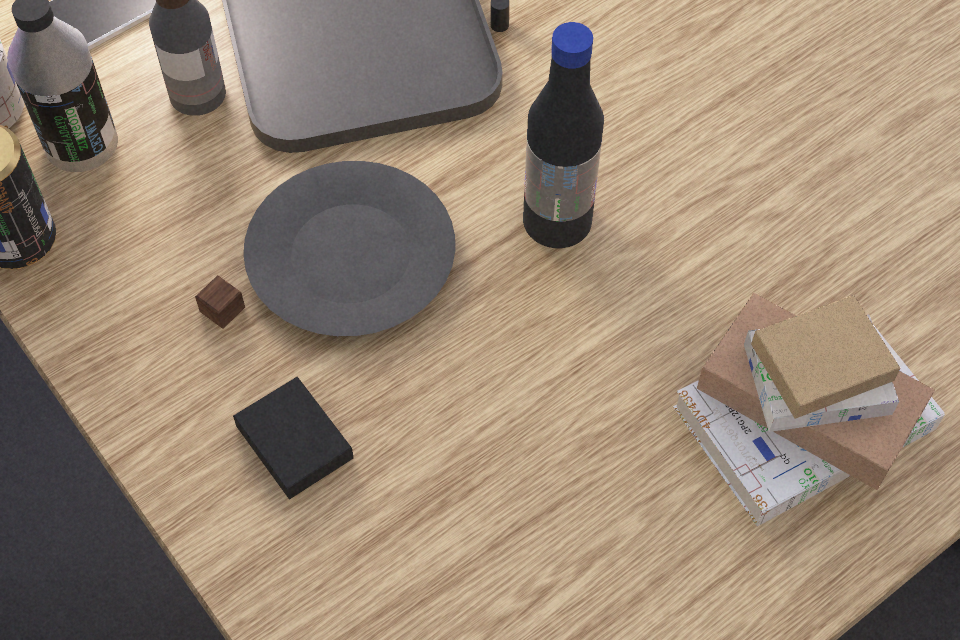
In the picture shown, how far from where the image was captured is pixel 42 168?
4.219 ft

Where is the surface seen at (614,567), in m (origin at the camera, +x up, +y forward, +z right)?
(-0.186, 1.094, 0.101)

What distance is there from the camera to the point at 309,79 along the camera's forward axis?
1.336 m

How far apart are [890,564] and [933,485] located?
0.256ft

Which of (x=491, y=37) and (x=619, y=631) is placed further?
(x=491, y=37)

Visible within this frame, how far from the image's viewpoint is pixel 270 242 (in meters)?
1.232

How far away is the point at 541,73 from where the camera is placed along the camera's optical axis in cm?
134.4

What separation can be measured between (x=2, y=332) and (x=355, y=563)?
1.327 metres

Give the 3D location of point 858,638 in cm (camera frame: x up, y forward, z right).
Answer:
(-43.7, 199.4, 52.0)

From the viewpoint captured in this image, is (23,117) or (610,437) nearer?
(610,437)

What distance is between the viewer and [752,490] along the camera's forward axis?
3.601ft

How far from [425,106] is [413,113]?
28mm

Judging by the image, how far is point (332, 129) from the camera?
1286mm

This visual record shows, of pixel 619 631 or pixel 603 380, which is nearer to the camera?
pixel 619 631

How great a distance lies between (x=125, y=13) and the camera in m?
1.370

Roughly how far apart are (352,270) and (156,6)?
27.8 centimetres

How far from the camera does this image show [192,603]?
2018 mm

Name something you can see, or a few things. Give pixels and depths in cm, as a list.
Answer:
- box (824, 356): 106.7 cm
- block (220, 301): 118.3 cm
